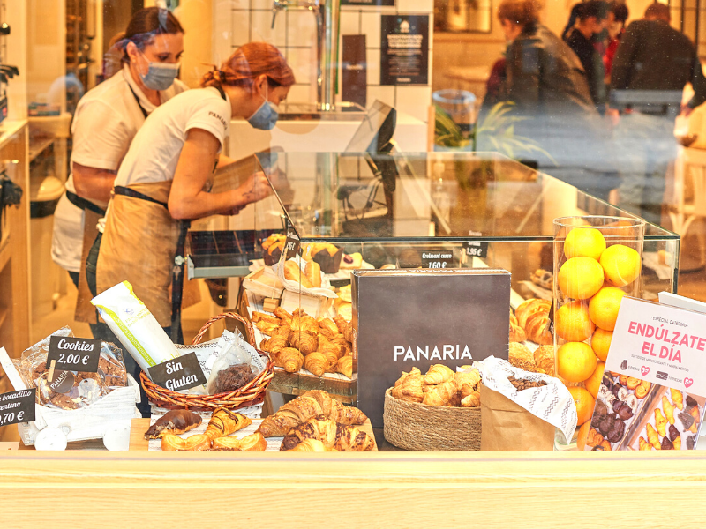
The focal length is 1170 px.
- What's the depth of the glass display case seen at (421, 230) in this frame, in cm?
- Roughly 240.4 centimetres from the viewpoint.
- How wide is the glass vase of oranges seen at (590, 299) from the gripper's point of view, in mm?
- 148 millimetres
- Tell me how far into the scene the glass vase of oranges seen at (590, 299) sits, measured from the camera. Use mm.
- Maybe 2078 millimetres.
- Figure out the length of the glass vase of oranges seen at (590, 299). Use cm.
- Around 40.3 centimetres long.
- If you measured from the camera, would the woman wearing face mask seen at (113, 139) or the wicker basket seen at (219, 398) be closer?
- That would be the wicker basket.
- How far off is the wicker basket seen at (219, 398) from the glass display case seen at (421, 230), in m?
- About 0.583 metres apart.
